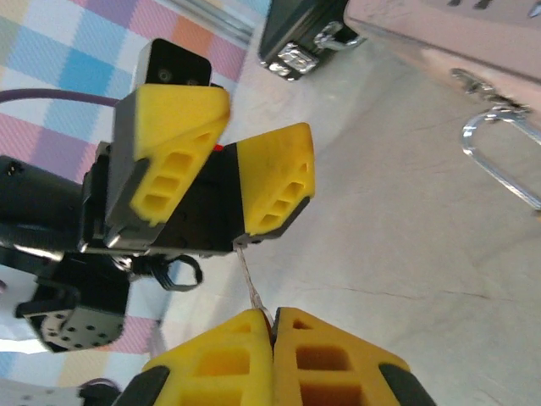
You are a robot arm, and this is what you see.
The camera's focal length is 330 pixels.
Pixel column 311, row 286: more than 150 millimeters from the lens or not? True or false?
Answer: true
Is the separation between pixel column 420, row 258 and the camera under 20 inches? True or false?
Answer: true
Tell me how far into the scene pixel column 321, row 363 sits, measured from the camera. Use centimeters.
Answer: Looks like 7.3 centimeters.
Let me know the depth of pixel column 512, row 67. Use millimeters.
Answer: 104 millimeters.
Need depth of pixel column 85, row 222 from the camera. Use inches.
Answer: I'd estimate 6.3 inches.
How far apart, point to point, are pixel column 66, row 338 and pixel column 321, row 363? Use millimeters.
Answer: approx 258 millimeters
